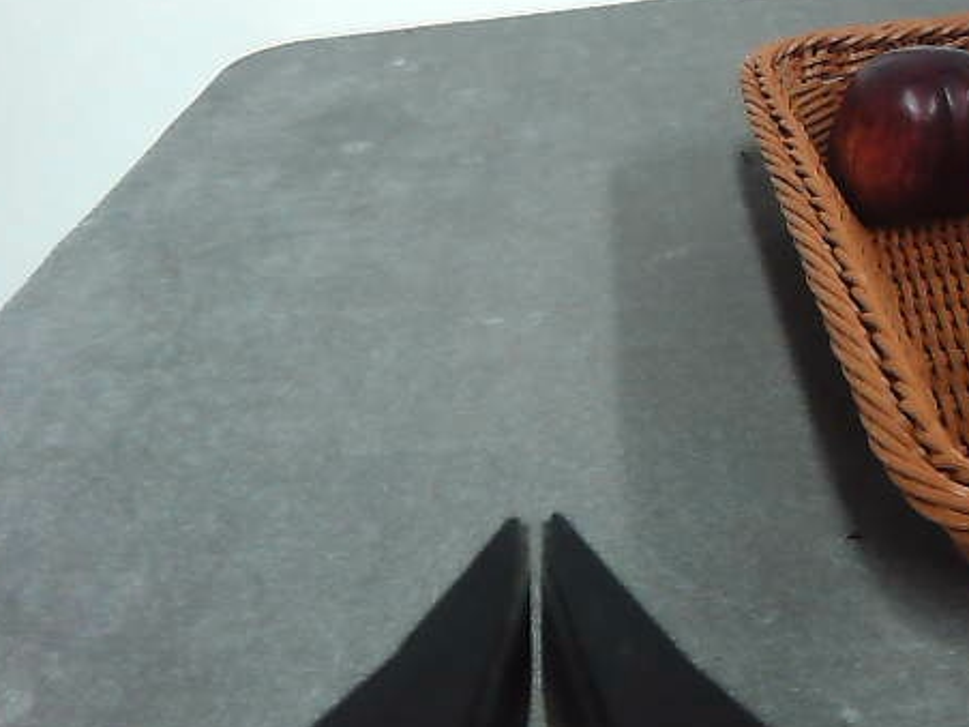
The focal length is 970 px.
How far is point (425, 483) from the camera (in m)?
0.30
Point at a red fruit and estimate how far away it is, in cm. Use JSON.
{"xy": [918, 138], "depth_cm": 34.2}
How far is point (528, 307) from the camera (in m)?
0.38
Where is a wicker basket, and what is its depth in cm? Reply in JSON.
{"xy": [961, 316], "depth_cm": 32.3}
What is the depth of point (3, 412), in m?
0.37
